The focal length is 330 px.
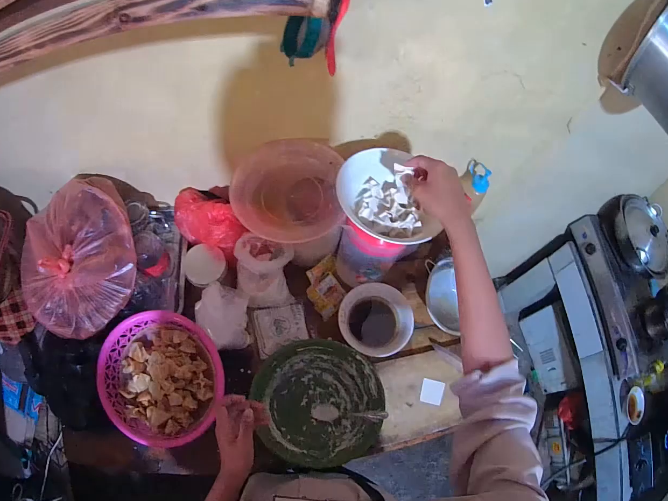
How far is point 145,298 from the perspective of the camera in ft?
2.089

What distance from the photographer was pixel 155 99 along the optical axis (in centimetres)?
48.2

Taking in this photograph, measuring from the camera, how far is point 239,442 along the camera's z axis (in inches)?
14.93

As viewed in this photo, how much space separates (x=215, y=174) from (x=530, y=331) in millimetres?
1643

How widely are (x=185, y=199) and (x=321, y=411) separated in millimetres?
518

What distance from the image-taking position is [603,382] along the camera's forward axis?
0.942m

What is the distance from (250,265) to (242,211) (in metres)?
0.096

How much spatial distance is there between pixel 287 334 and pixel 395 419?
284 millimetres

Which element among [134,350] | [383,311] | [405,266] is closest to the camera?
[134,350]

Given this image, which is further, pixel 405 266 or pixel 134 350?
pixel 405 266

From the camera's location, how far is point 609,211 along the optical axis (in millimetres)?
1041

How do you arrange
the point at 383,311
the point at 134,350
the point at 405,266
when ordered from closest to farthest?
the point at 134,350
the point at 405,266
the point at 383,311

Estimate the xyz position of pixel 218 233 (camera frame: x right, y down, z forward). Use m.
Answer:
(-0.211, -0.030, 0.584)

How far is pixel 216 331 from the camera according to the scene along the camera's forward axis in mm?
560

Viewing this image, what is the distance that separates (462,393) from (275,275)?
0.411 meters

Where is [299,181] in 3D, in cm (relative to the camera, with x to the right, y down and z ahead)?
(-6.4, -12.7, 59.9)

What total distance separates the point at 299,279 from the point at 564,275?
115.7 cm

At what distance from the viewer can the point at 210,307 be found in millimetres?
554

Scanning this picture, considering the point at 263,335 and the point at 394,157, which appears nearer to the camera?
the point at 394,157

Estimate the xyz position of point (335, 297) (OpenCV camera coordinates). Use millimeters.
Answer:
(3, 104, 727)

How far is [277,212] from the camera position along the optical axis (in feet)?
1.917

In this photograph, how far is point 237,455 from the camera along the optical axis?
371mm
